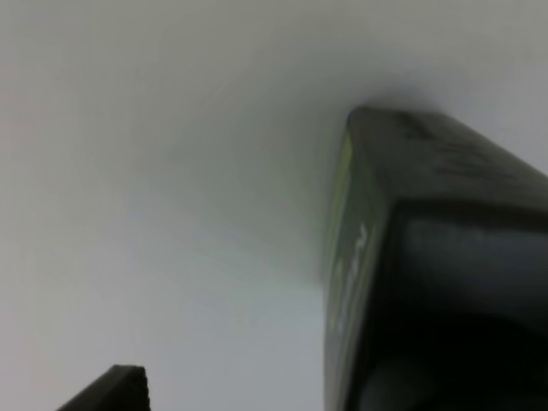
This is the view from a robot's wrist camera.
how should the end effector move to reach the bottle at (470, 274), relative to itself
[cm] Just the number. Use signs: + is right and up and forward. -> [1.9, 3.7, -2.3]
